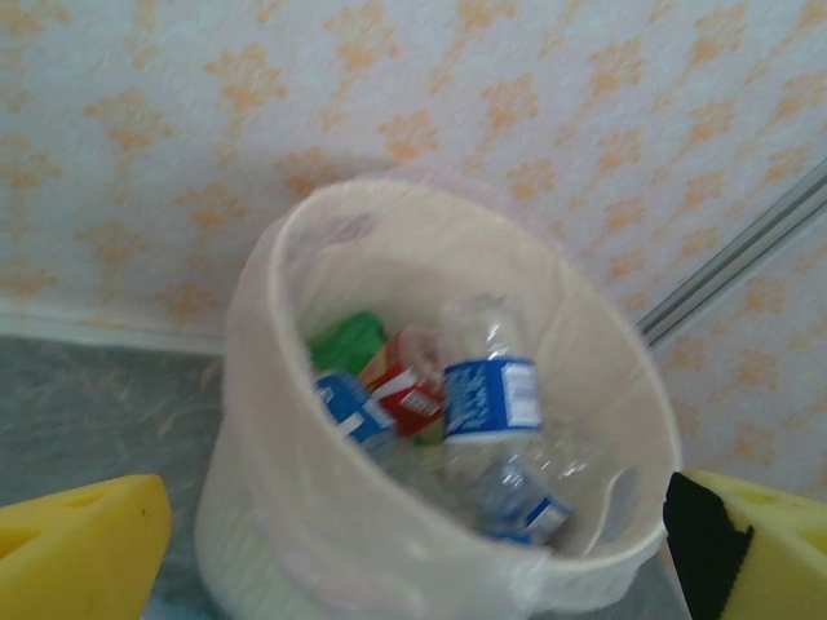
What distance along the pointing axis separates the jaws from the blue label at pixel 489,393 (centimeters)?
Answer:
16.5 cm
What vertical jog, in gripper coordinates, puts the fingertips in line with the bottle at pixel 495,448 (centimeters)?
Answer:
down by 11.5 cm
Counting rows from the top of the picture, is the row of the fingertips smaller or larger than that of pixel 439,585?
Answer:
smaller
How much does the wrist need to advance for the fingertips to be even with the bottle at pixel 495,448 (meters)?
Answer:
0.146 m
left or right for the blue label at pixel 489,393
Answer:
right
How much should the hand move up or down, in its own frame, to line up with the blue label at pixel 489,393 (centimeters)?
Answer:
down by 9.1 cm
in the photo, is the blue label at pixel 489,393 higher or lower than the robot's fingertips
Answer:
higher
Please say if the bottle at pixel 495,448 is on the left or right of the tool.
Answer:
right
